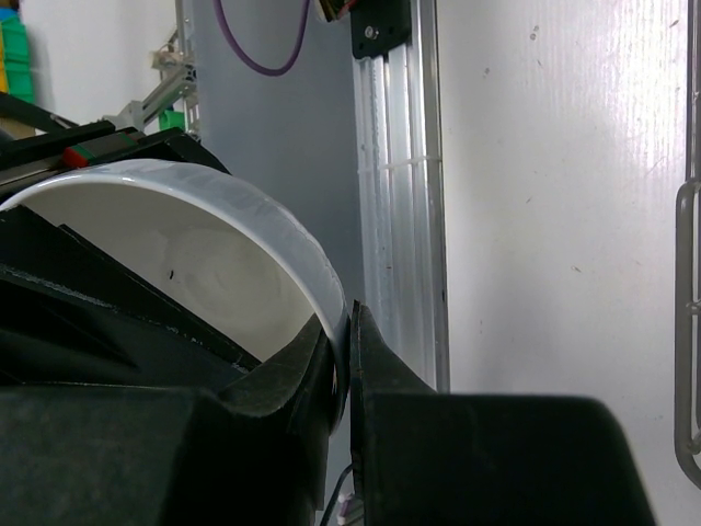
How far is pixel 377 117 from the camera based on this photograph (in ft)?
1.36

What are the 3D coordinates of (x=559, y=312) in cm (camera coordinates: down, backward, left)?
(3.6, -30.0, -14.0)

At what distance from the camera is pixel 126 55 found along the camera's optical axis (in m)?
1.94

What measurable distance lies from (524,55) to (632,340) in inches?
8.08

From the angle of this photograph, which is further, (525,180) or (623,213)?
(525,180)

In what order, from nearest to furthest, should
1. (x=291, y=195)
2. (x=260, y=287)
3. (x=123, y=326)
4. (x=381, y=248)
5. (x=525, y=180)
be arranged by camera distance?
(x=123, y=326)
(x=260, y=287)
(x=525, y=180)
(x=381, y=248)
(x=291, y=195)

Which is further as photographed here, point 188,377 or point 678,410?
point 678,410

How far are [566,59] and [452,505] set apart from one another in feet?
1.05

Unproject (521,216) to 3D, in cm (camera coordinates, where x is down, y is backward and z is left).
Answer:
(-3.2, -31.5, -11.9)

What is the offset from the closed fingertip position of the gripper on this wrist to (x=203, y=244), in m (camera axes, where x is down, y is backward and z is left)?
(-0.024, -0.006, 0.051)

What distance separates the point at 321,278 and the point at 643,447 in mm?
264

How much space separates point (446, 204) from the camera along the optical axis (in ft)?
1.20

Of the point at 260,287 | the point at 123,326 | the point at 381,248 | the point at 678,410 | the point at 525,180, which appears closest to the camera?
the point at 123,326

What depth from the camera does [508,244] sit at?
325 mm

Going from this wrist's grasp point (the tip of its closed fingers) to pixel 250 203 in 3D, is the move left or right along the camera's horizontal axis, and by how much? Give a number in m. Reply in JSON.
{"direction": "left", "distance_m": 0.023}

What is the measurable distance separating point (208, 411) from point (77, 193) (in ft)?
0.35

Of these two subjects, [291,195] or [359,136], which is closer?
[359,136]

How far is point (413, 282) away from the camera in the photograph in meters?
0.40

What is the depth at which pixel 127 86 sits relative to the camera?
194.2 centimetres

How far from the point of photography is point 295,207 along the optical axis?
0.54 metres

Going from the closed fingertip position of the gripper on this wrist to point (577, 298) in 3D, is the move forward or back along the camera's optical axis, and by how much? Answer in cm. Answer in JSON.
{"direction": "forward", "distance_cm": 14.0}

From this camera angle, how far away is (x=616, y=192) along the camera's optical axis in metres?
0.27

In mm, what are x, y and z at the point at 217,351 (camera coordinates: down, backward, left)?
(24, -116, 38)

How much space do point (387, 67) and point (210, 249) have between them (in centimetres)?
31.3

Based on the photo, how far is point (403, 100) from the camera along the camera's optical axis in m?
0.39

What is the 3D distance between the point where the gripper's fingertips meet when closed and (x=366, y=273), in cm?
30.0

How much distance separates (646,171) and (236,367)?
0.26 metres
